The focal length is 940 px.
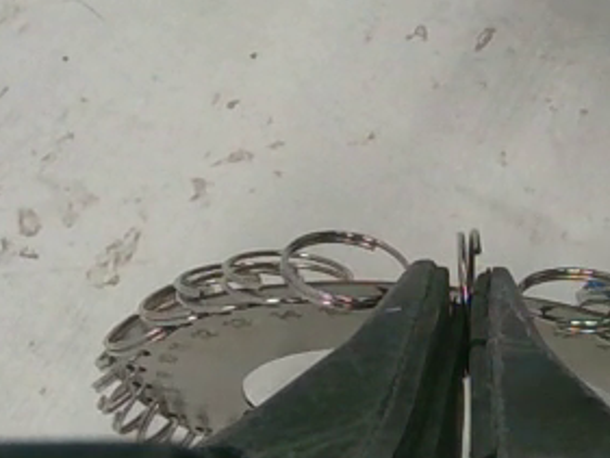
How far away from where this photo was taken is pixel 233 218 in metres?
0.32

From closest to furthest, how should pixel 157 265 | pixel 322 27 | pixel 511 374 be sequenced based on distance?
pixel 511 374 → pixel 157 265 → pixel 322 27

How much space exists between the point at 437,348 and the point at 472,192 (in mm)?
207

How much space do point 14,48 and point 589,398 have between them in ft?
1.01

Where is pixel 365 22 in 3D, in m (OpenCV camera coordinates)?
(0.023, -0.075, 0.342)

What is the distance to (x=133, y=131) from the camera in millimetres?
338

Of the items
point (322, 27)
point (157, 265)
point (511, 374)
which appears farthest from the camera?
point (322, 27)

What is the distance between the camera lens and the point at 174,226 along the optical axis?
12.72 inches

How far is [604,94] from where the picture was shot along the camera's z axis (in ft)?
1.05

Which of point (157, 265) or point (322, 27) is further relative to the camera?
point (322, 27)

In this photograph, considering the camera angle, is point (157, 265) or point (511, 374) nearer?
point (511, 374)

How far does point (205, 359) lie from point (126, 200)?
0.504 ft

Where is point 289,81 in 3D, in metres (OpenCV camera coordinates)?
(-0.004, -0.052, 0.338)

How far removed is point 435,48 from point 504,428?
0.27 metres

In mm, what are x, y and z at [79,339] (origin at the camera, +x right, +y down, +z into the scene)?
(-68, 34, 314)

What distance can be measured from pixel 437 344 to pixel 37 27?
283mm

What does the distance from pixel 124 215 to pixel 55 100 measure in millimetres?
52

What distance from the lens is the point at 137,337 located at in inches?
7.45

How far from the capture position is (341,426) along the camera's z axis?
0.09m

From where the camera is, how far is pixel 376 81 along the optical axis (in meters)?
0.33

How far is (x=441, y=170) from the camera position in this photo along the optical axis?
317mm

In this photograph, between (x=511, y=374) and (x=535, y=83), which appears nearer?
(x=511, y=374)

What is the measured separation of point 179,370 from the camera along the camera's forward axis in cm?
19.0
